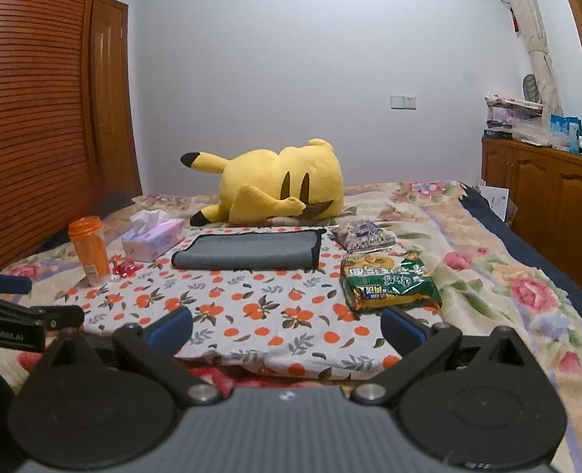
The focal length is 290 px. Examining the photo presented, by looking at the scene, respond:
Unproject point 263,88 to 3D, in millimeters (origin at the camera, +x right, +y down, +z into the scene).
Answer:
(-182, -999, 1741)

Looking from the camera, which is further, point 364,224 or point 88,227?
point 364,224

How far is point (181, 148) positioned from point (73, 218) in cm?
125.2

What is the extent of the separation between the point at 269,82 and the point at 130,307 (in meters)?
1.737

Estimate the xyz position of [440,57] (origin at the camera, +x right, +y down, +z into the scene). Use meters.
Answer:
(1.017, -1.219, 1.463)

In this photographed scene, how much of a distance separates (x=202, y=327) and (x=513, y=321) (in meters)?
0.489

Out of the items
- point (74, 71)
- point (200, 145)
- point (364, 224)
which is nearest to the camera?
point (364, 224)

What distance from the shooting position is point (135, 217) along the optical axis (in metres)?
0.587

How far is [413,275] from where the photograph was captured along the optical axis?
420 millimetres

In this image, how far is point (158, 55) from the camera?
1712 millimetres

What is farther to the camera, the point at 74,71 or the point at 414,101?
the point at 414,101

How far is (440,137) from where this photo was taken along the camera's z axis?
167.1 centimetres

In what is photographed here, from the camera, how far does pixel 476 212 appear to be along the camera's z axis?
831 millimetres

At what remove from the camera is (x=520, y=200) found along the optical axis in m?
1.212

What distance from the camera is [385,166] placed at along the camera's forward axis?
1815 mm

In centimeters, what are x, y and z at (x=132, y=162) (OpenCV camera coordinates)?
(-124.3, -59.1, 195.3)

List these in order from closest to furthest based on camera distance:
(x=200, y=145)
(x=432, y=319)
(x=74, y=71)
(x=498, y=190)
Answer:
1. (x=432, y=319)
2. (x=74, y=71)
3. (x=498, y=190)
4. (x=200, y=145)

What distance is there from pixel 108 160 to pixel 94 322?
1.771 m

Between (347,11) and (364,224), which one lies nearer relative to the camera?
(364,224)

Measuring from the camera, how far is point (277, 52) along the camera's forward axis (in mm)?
1636

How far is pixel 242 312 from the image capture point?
41.8 centimetres

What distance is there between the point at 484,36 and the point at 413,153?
114.1 cm

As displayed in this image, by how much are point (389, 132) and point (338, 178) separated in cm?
116.0
